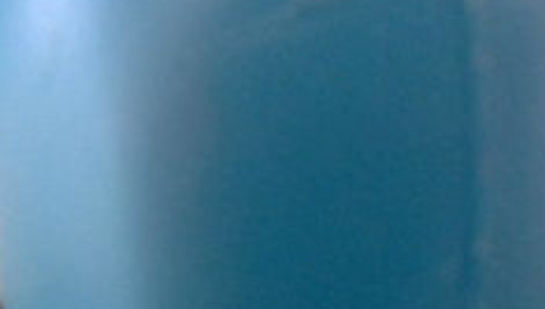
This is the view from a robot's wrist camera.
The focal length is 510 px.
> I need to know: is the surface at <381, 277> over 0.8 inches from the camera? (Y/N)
Y
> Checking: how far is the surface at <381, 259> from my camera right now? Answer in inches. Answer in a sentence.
That's 1.9 inches.
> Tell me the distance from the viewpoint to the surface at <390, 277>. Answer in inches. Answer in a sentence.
It's 2.0 inches away.
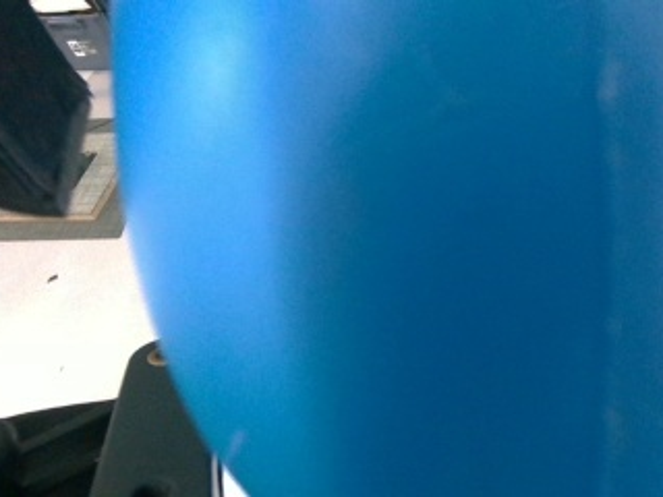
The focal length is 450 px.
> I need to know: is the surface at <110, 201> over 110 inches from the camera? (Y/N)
N
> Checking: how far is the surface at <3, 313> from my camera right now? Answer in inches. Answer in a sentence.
That's 48.4 inches.
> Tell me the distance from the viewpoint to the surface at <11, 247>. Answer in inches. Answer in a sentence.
It's 54.9 inches away.
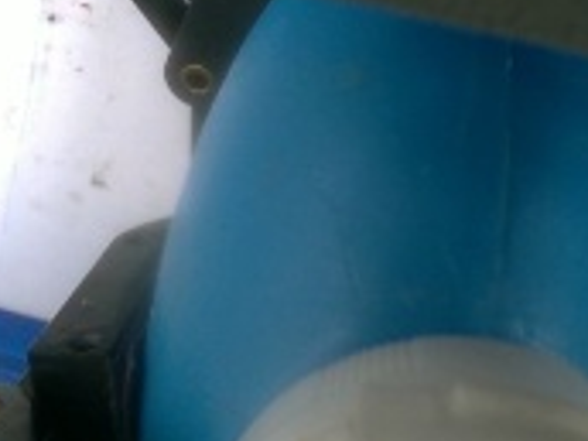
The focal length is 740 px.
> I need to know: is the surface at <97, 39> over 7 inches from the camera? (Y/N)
Y
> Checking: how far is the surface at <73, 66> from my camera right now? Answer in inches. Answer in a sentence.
That's 13.5 inches.
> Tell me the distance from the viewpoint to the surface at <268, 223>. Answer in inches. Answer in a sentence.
It's 2.9 inches away.
